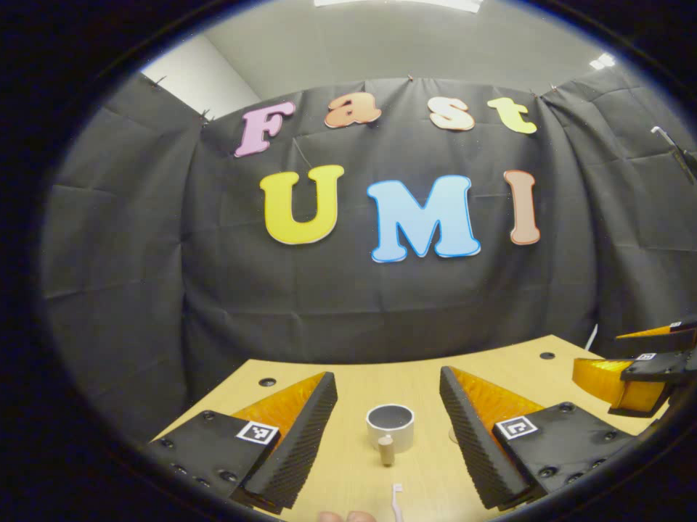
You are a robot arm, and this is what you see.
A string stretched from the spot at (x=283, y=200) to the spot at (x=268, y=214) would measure 67 mm.
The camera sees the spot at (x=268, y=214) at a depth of 695 mm.
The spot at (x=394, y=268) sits 655 mm from the camera.
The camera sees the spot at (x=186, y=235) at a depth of 738 mm.
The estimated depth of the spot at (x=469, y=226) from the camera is 600 mm.
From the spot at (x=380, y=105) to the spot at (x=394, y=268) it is 631 mm.
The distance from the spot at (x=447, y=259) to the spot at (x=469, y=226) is 129 mm.
